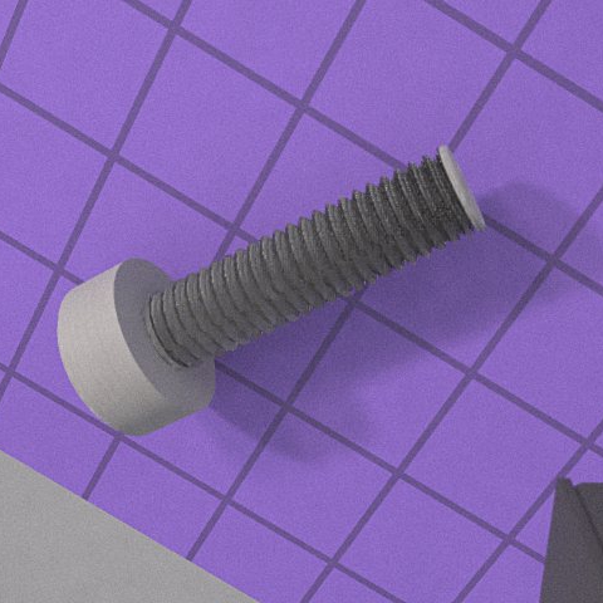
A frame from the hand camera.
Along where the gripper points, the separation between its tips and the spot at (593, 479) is 7.8 cm.
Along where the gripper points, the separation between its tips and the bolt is 6.8 cm.
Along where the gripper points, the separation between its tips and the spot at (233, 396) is 9.3 cm.
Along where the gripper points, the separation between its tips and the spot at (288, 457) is 8.9 cm.
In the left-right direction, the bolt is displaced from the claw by 0.7 cm to the left.
